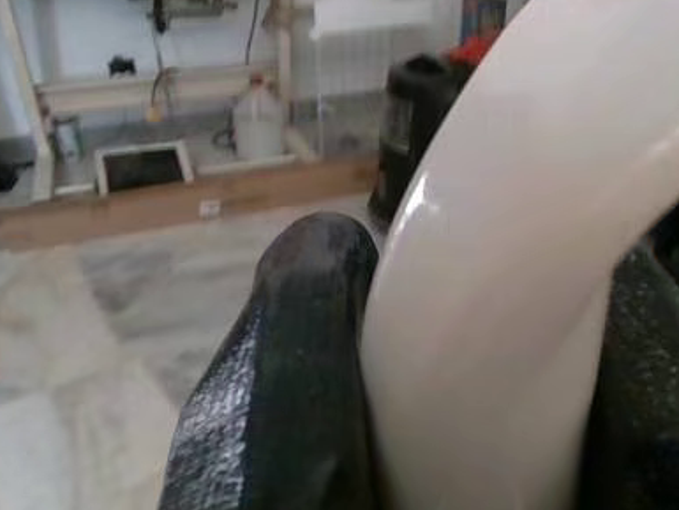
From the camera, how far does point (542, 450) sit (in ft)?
0.20

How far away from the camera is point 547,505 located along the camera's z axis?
63mm

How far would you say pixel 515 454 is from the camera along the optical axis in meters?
0.06

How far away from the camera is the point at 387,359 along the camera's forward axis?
6.2 centimetres

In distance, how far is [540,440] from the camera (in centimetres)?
6.1

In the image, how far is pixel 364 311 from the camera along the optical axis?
0.07m

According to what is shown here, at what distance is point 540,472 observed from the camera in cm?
6.2
